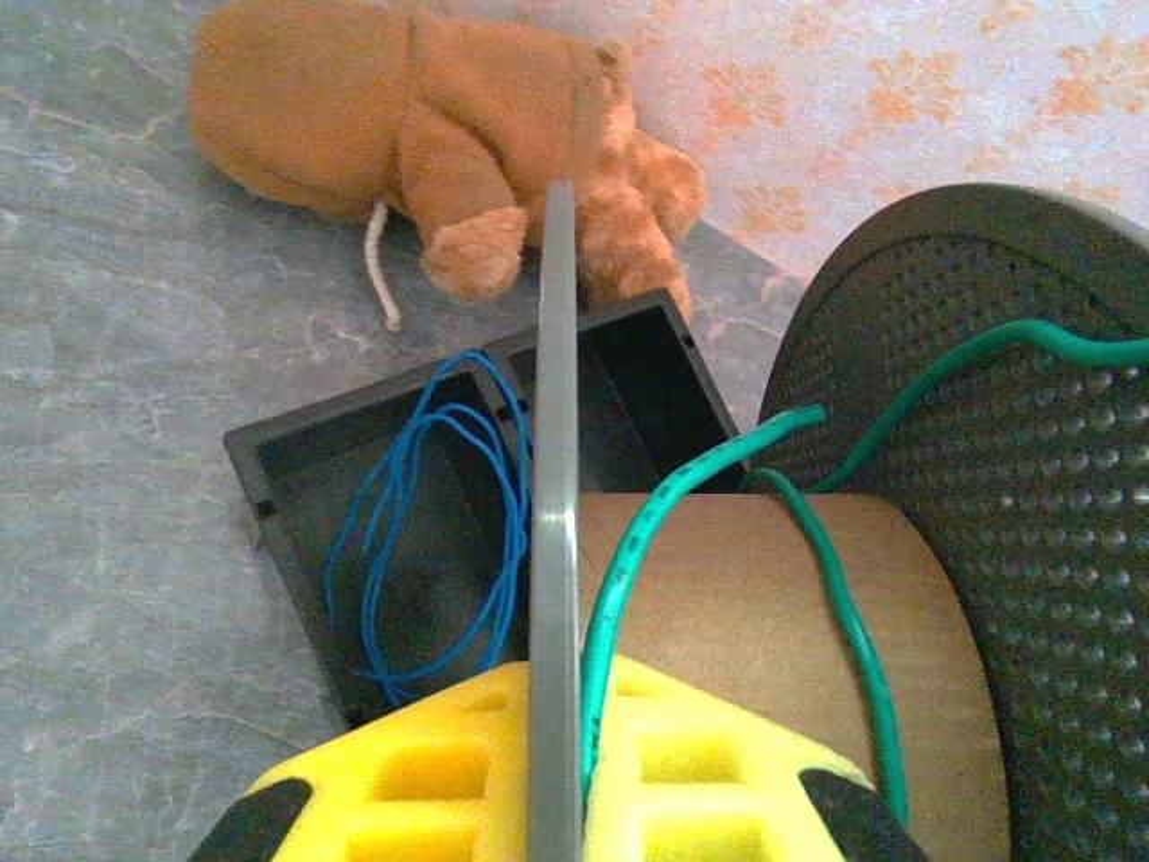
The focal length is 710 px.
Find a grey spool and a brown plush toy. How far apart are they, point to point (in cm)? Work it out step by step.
Grey spool: at (1018, 467), depth ≈ 12.2 cm
Brown plush toy: at (349, 108), depth ≈ 32.5 cm
Offset across the image ≈ 23.8 cm
Depth offset = 32.5 − 12.2 = 20.3 cm
Total distance = √(offset across the image² + depth offset²) = √(23.8² + 20.3²) = 31.3 cm
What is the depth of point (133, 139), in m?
0.38
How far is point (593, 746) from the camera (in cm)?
6.8
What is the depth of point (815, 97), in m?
0.43
